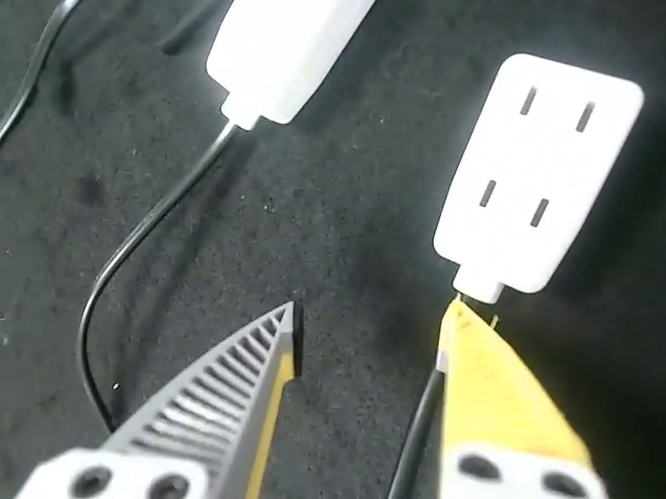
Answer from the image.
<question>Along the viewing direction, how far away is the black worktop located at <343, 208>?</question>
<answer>about 144 millimeters</answer>
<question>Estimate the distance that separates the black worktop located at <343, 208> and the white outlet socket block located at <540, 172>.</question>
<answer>about 57 millimeters</answer>
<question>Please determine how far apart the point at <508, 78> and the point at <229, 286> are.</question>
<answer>about 103 millimeters</answer>
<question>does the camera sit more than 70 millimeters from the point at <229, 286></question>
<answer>yes</answer>
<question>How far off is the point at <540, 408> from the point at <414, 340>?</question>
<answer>about 52 millimeters</answer>
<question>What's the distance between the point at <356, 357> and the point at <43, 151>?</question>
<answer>about 147 millimeters</answer>
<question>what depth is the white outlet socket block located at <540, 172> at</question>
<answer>about 105 millimeters</answer>
